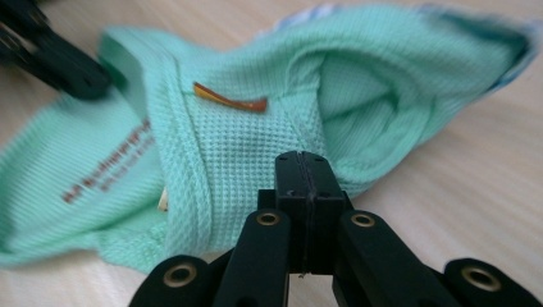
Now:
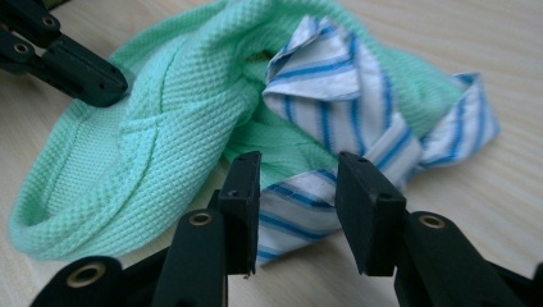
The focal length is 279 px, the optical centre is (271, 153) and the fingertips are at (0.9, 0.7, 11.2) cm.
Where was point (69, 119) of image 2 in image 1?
[52, 110]
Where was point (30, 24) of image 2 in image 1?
[20, 21]
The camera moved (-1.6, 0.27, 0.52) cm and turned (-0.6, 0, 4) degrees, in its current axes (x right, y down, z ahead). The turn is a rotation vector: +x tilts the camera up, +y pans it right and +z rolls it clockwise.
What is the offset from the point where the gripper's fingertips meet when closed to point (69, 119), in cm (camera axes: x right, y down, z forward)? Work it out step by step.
Same point in image 1: (52, 110)
Lens distortion: small
Corrected for the turn = (52, 110) rotated by (0.6, 0, -4) degrees = (49, 122)
Parallax in x = 49 - 69 = -20 px
Pixels from centre = 49 - 271 = -222 px
Depth = (focal length * move right - pixels from centre * move ahead) / parallax = (279 * (-1.6) - (-222) * 0.52) / (-20) = (-446.4 - (-115.44)) / (-20) = -330.96 / (-20) = 16.5 cm
Right of the camera = (x - centre x) * depth / focal length = (69 - 271) * 16.5 / 279 = -11.9 cm
Down from the camera = (y - centre y) * depth / focal length = (119 - 153) * 16.5 / 279 = -2.0 cm
From the fingertips = (right, down, depth) - fingertips = (-11.9, -2.0, 16.5) - (0.9, 0.7, 11.2) = (-12.8, -2.7, 5.3) cm
Is that point where the fingertips would close? no
